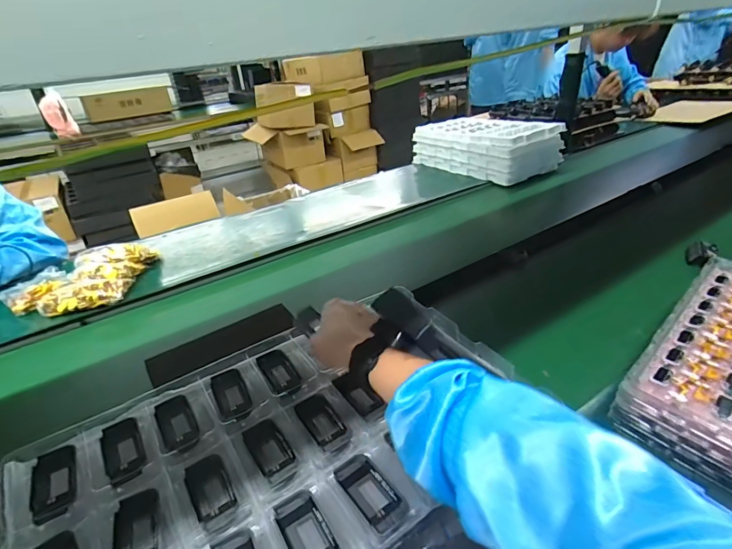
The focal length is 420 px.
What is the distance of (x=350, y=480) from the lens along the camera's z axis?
39.4cm

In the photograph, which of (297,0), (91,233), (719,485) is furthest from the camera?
(91,233)

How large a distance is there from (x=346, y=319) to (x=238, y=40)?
479mm

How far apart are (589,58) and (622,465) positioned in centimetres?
207.2

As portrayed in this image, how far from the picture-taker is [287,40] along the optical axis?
61.1 centimetres

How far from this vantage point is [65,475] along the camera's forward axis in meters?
0.414

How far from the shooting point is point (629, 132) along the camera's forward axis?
1.846 meters

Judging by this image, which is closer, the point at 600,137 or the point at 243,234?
the point at 243,234

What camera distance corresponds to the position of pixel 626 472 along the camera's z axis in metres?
0.243

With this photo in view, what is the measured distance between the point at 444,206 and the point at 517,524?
0.981 metres

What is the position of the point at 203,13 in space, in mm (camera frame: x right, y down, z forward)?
(-236, -380, 607)

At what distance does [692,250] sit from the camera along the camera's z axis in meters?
0.902

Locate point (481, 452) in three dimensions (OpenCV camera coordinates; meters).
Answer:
(0.076, 0.118, 0.276)

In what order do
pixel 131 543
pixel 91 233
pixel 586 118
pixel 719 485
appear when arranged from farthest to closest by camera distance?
pixel 91 233, pixel 586 118, pixel 719 485, pixel 131 543

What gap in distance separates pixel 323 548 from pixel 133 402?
29.3 centimetres

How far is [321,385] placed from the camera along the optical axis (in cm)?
49.0

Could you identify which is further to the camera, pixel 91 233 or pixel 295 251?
pixel 91 233

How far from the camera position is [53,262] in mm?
953

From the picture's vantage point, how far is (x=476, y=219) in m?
1.214

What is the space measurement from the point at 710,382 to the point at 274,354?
1.680 ft

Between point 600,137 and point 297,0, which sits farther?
point 600,137

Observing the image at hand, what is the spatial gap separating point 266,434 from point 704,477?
457 millimetres

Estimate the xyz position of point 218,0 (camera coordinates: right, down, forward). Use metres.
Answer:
(-0.211, -0.392, 0.598)
